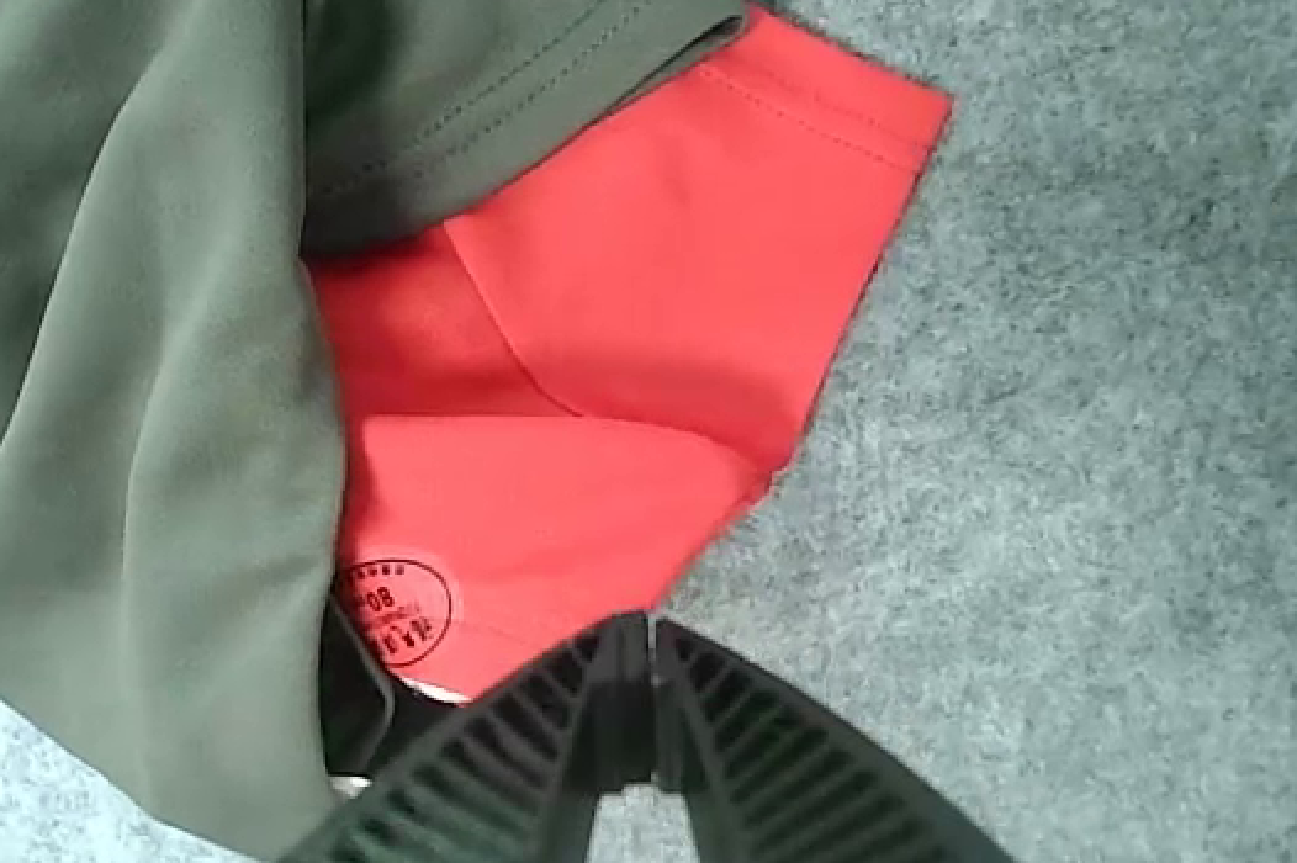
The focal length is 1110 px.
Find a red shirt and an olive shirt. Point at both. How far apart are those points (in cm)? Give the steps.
Red shirt: pixel (647, 302), depth ~ 23.6 cm
Olive shirt: pixel (154, 233), depth ~ 20.2 cm
Offset across the image ~ 8.7 cm
Depth offset = 23.6 - 20.2 = 3.4 cm
Distance = sqrt(offset across the image**2 + depth offset**2) = sqrt(8.7**2 + 3.4**2) = 9.3 cm
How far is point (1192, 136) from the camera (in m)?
0.233
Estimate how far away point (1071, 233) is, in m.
0.238
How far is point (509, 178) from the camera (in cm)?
22.7
